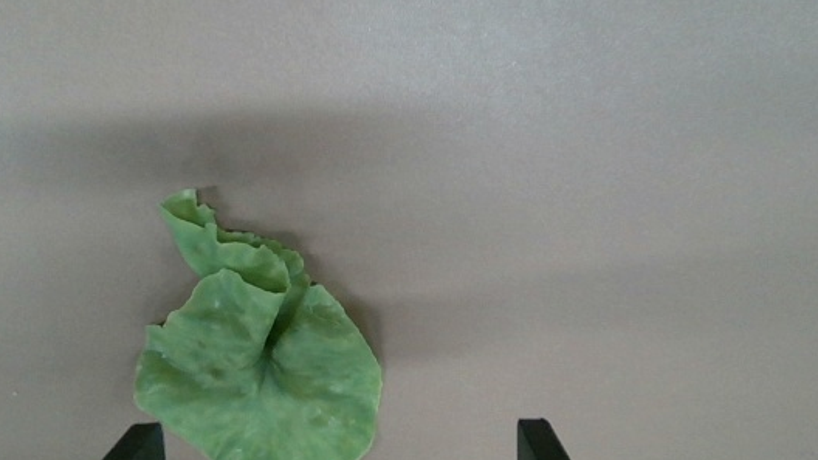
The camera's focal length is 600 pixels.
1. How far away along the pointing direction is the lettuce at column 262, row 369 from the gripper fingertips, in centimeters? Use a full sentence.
Along the tool axis, the lettuce at column 262, row 369 sits beyond the tool tip by 8.9 centimetres.
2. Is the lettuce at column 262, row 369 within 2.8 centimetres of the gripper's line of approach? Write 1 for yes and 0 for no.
0
